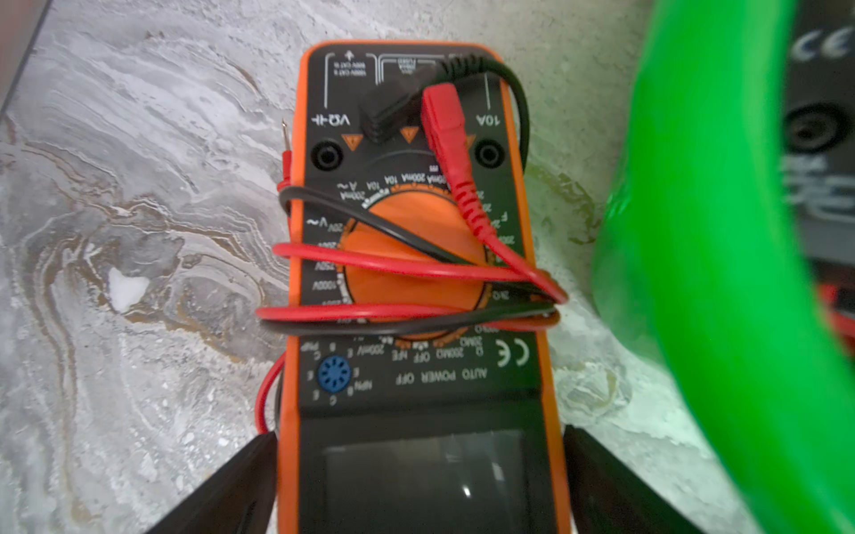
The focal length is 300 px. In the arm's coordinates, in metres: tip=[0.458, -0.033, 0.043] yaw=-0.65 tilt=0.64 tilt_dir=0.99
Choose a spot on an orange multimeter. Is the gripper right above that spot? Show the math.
Orange multimeter: pixel (420, 429)
Spot straight below the gripper: (420, 442)
Gap right in the image: about 0.001 m
Gap up in the image: about 0.008 m
Image right, in the arm's axes = (cos(yaw), sin(yaw)) = (cos(-0.65), sin(-0.65)) = (0.796, -0.605)
Image up, in the arm's axes = (-sin(yaw), cos(yaw)) = (0.605, 0.796)
Move = gap right * image right + gap up * image up = 0.001 * (0.796, -0.605) + 0.008 * (0.605, 0.796) = (0.006, 0.006) m
Target = tip + move = (0.458, -0.033) + (0.006, 0.006) = (0.464, -0.027) m
Distance to move = sqrt(0.006^2 + 0.006^2) = 0.008 m
Lined up (within 0.02 m)? 0.008 < 0.02, so yes
